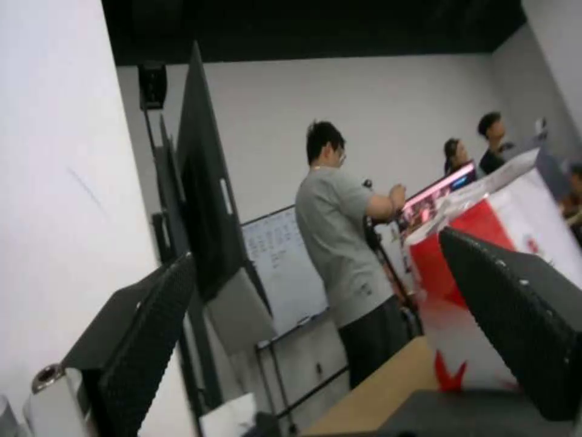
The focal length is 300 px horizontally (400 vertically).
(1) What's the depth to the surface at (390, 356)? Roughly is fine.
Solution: 1.4 meters.
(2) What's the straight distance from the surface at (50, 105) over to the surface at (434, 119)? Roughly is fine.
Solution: 4.9 meters.
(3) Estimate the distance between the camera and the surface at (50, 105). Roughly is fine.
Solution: 0.8 meters.
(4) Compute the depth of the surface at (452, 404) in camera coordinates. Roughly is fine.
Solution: 0.7 meters.
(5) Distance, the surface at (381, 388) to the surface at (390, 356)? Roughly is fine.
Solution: 0.5 meters.
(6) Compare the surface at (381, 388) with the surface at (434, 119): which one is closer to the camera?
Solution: The surface at (381, 388).
